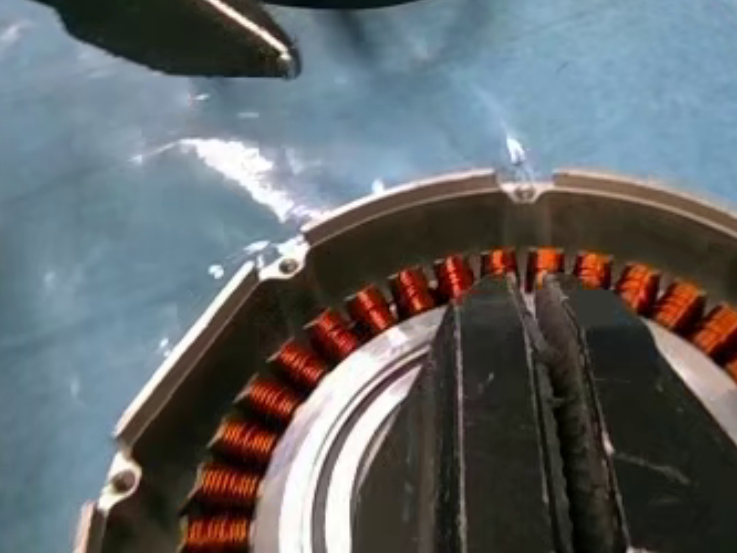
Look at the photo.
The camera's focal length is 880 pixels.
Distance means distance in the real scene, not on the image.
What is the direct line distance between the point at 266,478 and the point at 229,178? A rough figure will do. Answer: 8 cm
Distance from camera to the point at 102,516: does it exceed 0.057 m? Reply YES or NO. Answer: YES
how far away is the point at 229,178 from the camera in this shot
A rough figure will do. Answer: 18 cm
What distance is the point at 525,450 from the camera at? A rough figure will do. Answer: 7 cm
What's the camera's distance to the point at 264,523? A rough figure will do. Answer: 11 cm
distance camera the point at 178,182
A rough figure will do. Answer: 18 cm
